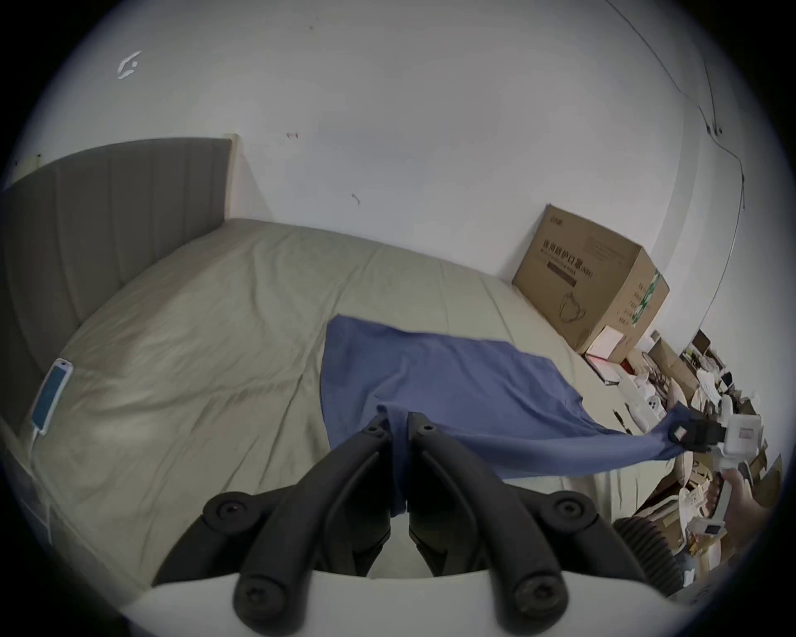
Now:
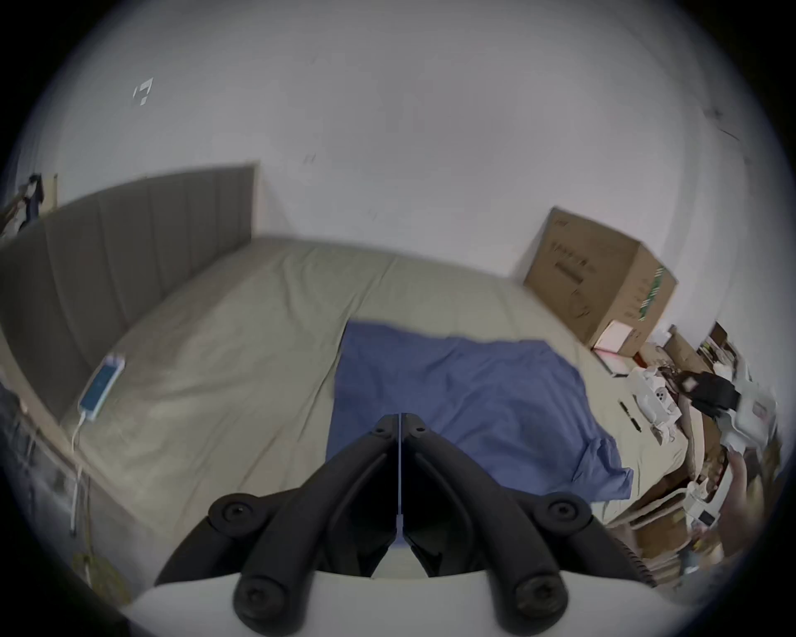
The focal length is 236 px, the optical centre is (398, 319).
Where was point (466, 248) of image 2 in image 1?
[454, 242]
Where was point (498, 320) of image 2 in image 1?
[490, 321]
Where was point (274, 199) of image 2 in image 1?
[251, 180]
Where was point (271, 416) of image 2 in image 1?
[228, 442]
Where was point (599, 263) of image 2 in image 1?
[594, 267]
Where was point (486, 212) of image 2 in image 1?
[478, 206]
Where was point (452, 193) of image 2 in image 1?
[444, 182]
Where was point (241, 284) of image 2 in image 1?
[205, 271]
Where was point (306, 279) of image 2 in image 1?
[278, 268]
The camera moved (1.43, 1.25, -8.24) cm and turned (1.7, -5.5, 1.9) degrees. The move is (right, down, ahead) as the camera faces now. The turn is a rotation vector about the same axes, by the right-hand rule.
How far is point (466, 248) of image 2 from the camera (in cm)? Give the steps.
Match in image 1: (454, 242)
Lens distortion: small
Corrected for the turn = (454, 242) rotated by (-1.7, 5.5, -1.9) degrees = (475, 245)
Parallax in x = 475 − 466 = 9 px, too small to triangulate
Depth by eye ≈ 115.8 cm
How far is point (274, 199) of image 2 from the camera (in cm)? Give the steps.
Match in image 1: (251, 180)
Lens distortion: too large to triangulate
Depth by eye ≈ 94.2 cm
